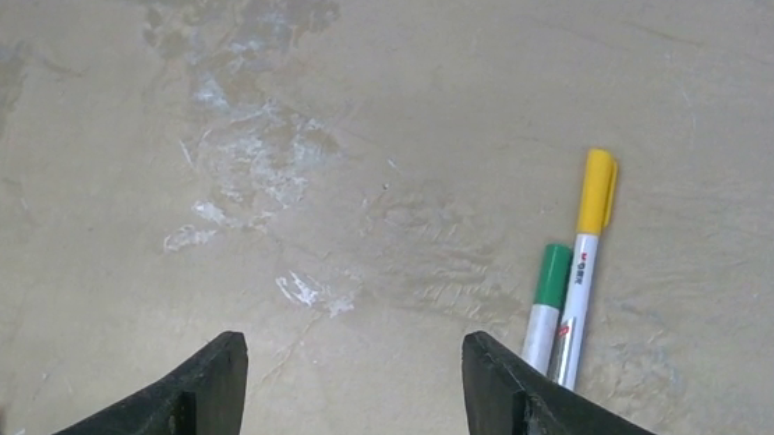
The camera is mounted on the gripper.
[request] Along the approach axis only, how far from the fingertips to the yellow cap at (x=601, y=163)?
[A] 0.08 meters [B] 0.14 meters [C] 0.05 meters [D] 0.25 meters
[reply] [B]
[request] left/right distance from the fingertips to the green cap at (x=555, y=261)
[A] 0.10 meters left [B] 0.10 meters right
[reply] [B]
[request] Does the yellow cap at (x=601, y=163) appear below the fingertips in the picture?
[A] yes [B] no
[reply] [B]
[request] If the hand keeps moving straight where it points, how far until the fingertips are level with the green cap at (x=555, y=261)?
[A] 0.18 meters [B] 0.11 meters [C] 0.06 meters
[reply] [B]
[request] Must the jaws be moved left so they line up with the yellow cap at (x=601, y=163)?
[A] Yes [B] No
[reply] [B]
